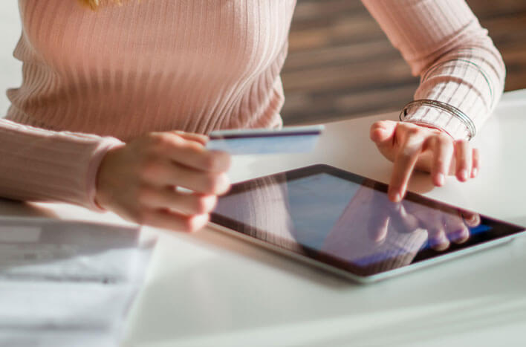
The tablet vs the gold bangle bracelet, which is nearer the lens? the tablet
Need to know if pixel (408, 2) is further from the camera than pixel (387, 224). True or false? true
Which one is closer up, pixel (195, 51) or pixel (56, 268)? pixel (56, 268)
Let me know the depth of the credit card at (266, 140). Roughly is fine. 574 mm
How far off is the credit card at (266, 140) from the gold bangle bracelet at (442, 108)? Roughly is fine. 341 mm
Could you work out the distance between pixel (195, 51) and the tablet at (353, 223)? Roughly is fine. 316 mm
